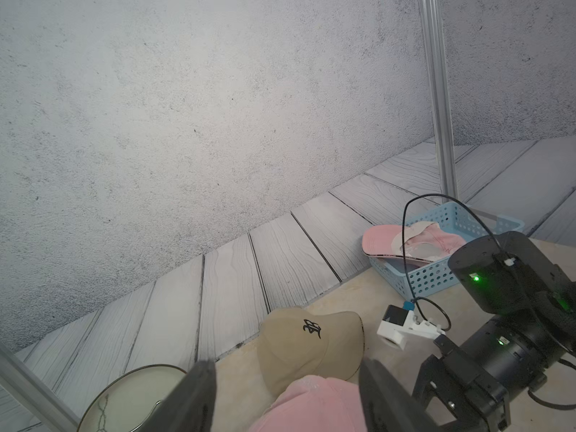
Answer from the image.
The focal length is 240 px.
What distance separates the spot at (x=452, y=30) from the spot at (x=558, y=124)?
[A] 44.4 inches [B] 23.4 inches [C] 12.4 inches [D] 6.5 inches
C
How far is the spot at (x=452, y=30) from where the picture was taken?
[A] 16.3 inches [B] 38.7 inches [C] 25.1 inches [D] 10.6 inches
C
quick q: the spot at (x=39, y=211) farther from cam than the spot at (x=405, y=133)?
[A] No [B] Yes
A
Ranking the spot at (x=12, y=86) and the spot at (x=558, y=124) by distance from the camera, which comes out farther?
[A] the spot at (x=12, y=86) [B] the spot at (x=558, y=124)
B
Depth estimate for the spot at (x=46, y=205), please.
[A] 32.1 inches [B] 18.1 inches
B
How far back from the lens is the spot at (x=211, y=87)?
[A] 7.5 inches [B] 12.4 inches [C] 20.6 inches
C
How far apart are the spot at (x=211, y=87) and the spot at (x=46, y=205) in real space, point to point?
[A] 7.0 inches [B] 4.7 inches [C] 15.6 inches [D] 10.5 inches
C
